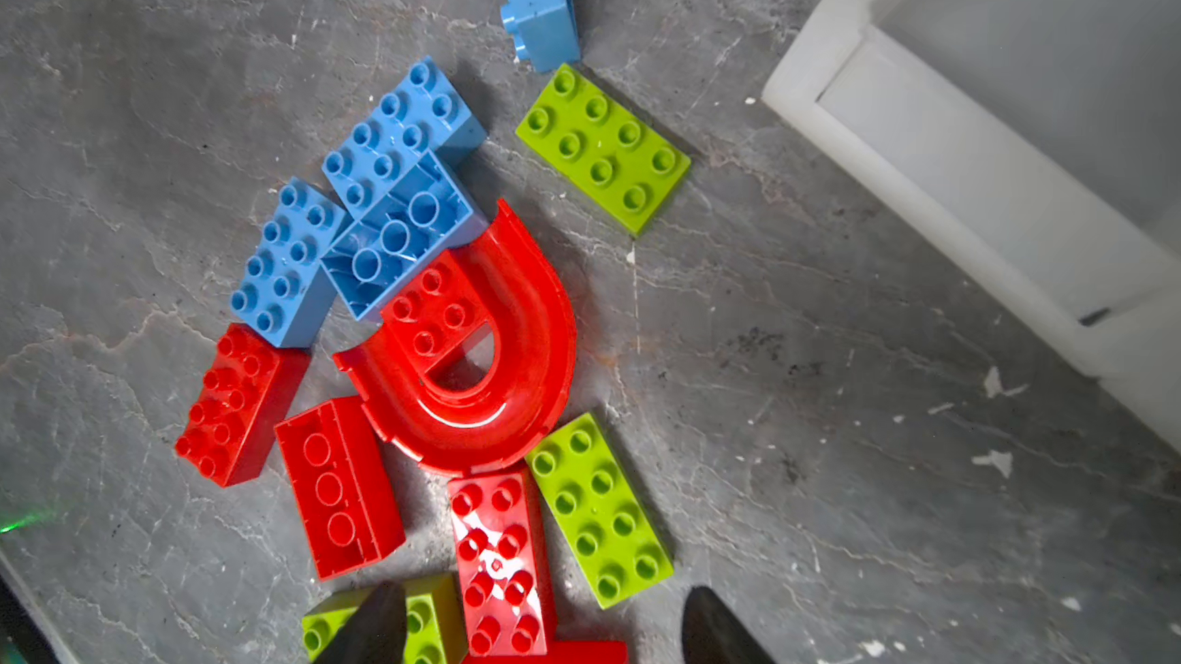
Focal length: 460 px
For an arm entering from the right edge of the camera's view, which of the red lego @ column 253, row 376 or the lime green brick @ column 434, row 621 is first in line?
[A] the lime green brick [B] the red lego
A
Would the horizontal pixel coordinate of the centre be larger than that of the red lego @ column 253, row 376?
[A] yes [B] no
A
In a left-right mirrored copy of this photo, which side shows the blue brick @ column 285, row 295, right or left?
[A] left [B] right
B
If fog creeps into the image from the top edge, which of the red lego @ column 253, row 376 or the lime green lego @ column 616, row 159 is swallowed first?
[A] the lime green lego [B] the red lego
A
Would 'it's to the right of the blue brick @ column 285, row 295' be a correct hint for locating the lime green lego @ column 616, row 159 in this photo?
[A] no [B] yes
B
